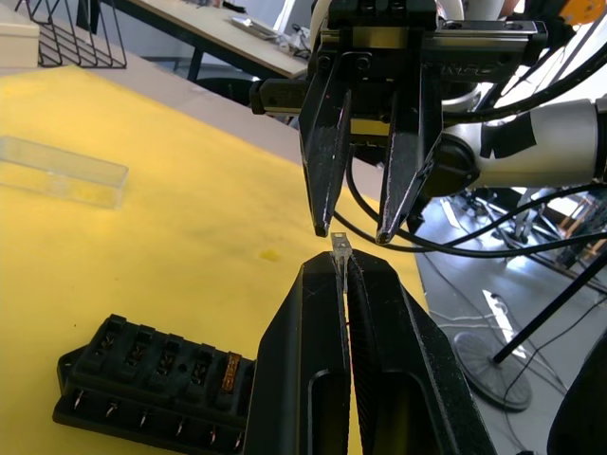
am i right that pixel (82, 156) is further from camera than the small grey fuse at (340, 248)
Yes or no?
yes

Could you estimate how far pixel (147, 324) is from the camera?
about 0.229 metres

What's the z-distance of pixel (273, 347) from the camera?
about 0.064 metres

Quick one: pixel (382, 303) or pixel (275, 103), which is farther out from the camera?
pixel (275, 103)

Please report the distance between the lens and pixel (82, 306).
about 0.220 metres

